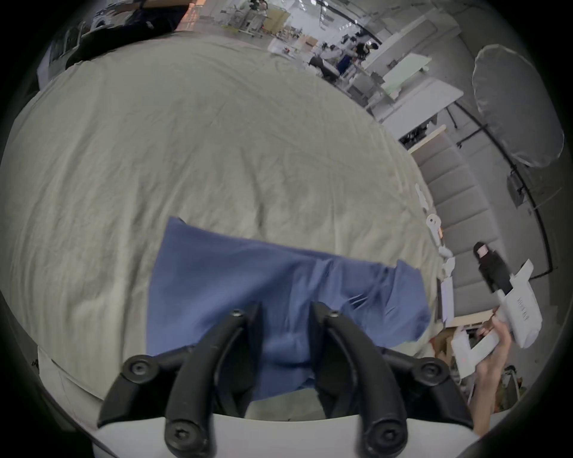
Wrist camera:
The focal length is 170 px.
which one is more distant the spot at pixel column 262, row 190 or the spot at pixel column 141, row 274 the spot at pixel column 262, row 190
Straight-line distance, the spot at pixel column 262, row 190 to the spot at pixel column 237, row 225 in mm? 55 mm
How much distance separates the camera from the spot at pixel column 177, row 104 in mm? 169 mm
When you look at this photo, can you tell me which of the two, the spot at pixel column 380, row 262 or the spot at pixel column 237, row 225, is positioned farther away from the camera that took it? the spot at pixel column 380, row 262
